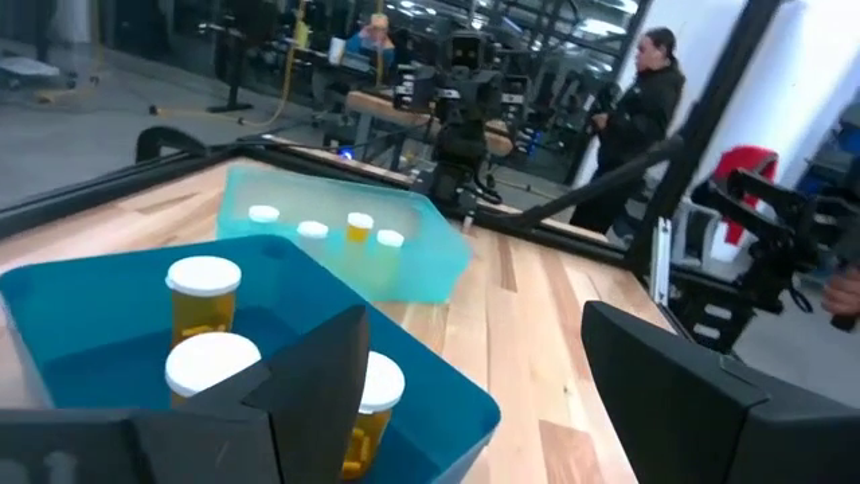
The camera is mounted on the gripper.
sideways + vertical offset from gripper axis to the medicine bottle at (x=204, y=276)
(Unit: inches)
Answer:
left: 7 in / down: 3 in
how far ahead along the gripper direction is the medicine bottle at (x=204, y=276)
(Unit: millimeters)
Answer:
approximately 179 mm
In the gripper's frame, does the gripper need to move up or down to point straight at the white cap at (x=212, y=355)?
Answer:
down
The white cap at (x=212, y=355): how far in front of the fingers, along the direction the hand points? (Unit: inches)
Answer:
approximately 4 in
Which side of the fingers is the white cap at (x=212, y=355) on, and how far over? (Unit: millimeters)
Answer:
left: 131 mm
